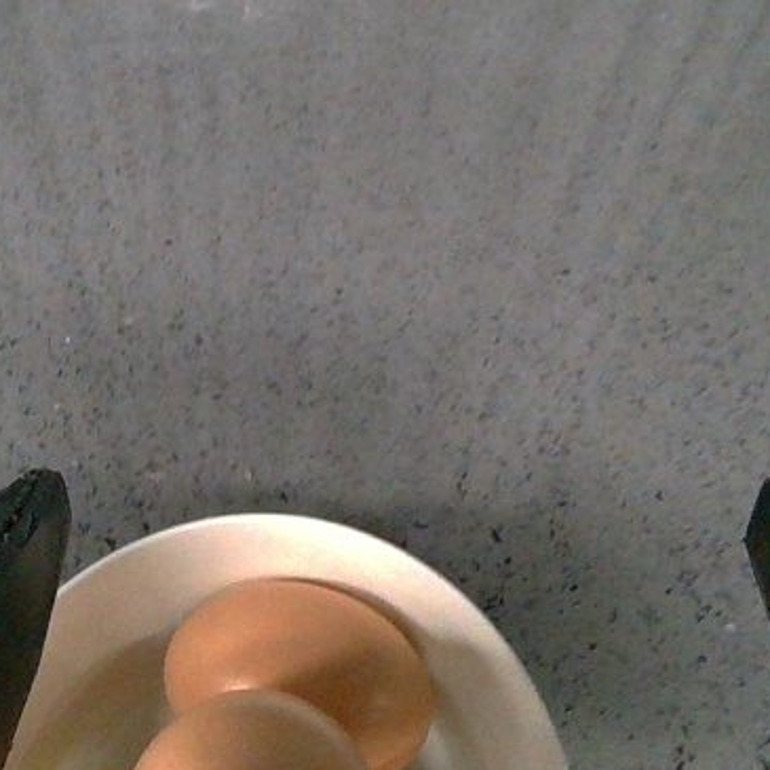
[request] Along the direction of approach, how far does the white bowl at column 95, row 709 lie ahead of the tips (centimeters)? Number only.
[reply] 3.3
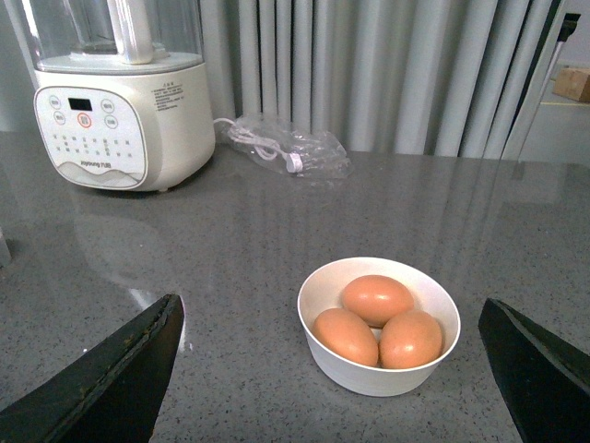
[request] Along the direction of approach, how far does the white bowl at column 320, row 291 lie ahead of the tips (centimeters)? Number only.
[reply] 16.1
